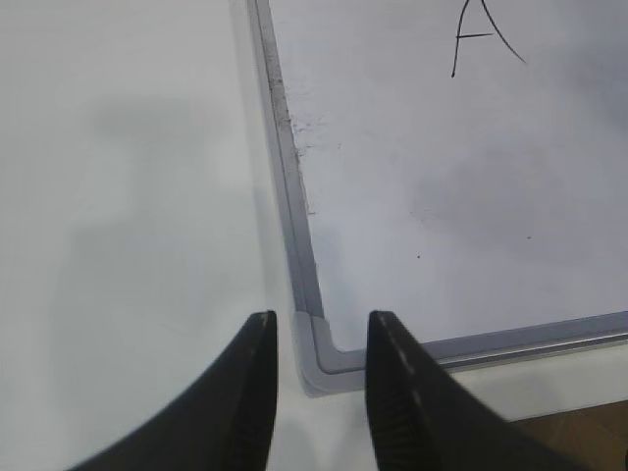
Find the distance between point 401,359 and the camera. Roughly 9.2 centimetres
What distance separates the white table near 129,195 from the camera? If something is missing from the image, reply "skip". Roughly 32.9 centimetres
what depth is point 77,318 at Roughly 29.2 centimetres
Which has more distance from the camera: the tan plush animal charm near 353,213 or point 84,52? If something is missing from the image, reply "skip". skip
